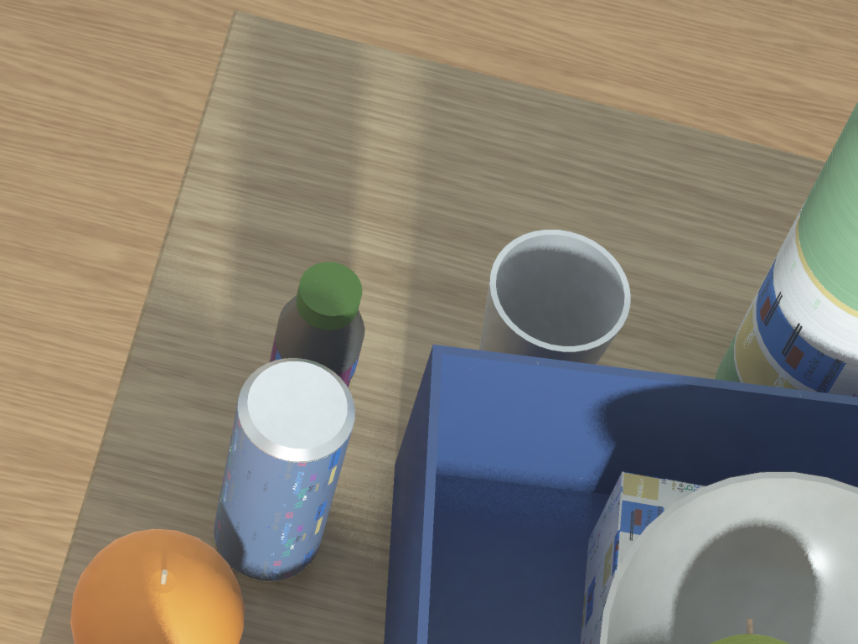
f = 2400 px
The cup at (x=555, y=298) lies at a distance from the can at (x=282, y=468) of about 214 mm.
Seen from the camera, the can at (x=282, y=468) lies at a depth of 1070 mm.
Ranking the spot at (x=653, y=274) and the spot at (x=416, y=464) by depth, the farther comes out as the spot at (x=653, y=274).
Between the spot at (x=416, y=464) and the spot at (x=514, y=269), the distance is 126 mm.
